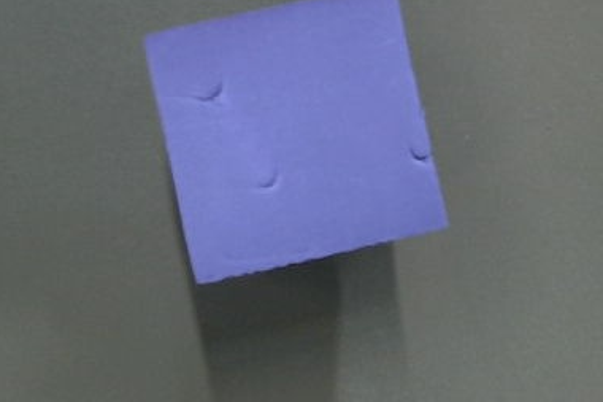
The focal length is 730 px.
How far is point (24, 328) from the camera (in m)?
0.230
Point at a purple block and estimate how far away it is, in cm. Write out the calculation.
Location: (299, 145)
Endpoints: (169, 159), (419, 104)
Apparent size = sqrt((419 - 169)**2 + (159 - 104)**2) = 256 px
Physical size ~ 6.0 cm
Depth = focal length * physical size / apparent size = 730 * 6.0 / 256 = 17.1 cm
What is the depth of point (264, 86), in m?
0.173
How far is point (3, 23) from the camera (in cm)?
22.9
